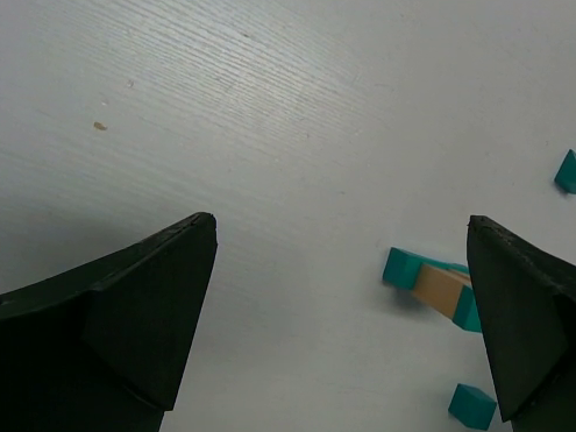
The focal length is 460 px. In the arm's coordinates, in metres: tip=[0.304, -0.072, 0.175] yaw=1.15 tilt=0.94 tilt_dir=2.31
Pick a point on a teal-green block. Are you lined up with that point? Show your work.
Teal-green block: at (466, 319)
Going straight down, the gripper lands at: (227, 187)
Gap right in the image ≈ 0.125 m
Gap up in the image ≈ -0.080 m
Image right, in the arm's axes = (cos(yaw), sin(yaw)) = (cos(1.15), sin(1.15)) = (0.408, 0.913)
Image up, in the arm's axes = (-sin(yaw), cos(yaw)) = (-0.913, 0.408)
Move = gap right * image right + gap up * image up = 0.125 * (0.408, 0.913) + (-0.080) * (-0.913, 0.408) = (0.124, 0.081) m
New position = tip + move = (0.304, -0.072) + (0.124, 0.081) = (0.428, 0.009) m
Distance to move = sqrt(0.124^2 + 0.081^2) = 0.148 m
Lined up (within 0.02 m)? 0.148 >= 0.02, so no
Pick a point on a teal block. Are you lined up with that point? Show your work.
Teal block: at (575, 179)
Going straight down, the gripper lands at: (227, 187)
Gap right in the image ≈ 0.297 m
Gap up in the image ≈ -0.002 m
Image right, in the arm's axes = (cos(yaw), sin(yaw)) = (cos(1.15), sin(1.15)) = (0.408, 0.913)
Image up, in the arm's axes = (-sin(yaw), cos(yaw)) = (-0.913, 0.408)
Move = gap right * image right + gap up * image up = 0.297 * (0.408, 0.913) + (-0.002) * (-0.913, 0.408) = (0.123, 0.270) m
New position = tip + move = (0.304, -0.072) + (0.123, 0.270) = (0.427, 0.198) m
Distance to move = sqrt(0.123^2 + 0.270^2) = 0.297 m
Lined up (within 0.02 m)? 0.297 >= 0.02, so no
